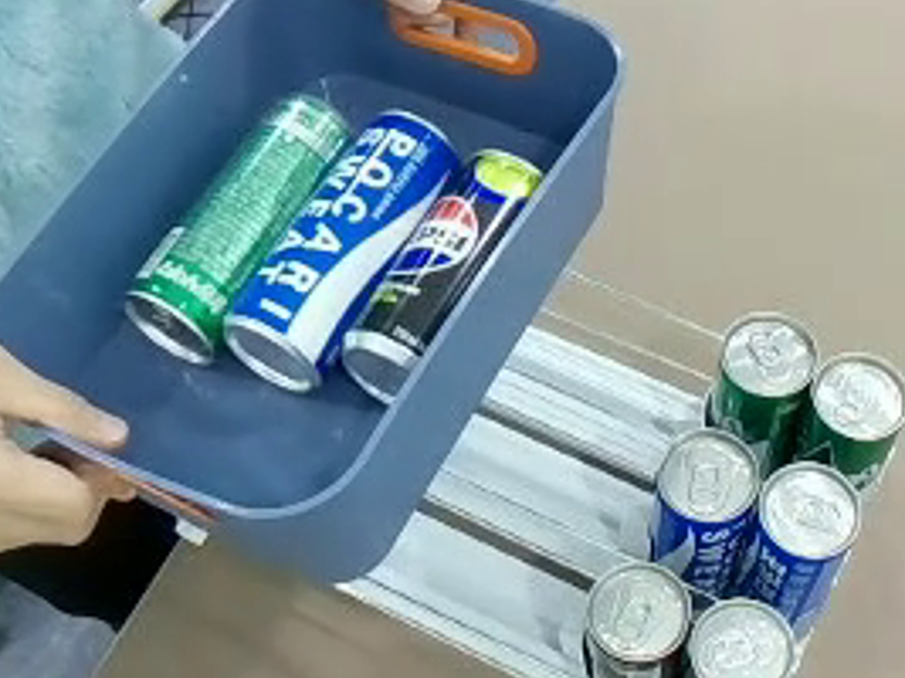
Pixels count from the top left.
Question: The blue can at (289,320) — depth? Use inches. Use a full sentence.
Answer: Looking through the camera, the blue can at (289,320) is about 21.4in away.

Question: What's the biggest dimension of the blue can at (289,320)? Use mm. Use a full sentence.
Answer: Based on the photo, the length of the blue can at (289,320) is estimated at 145mm.

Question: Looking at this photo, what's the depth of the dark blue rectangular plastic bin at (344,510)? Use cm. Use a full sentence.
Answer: The camera is separated from the dark blue rectangular plastic bin at (344,510) by 48.9cm.

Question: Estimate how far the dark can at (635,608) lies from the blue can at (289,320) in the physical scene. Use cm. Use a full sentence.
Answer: From the blue can at (289,320) to the dark can at (635,608) it is 21.4cm.

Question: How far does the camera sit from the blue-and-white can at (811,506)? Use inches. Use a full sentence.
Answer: The blue-and-white can at (811,506) sits 23.0in from the camera.

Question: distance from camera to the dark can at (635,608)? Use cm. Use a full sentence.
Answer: From where the picture was taken, the dark can at (635,608) is about 58.9cm away.

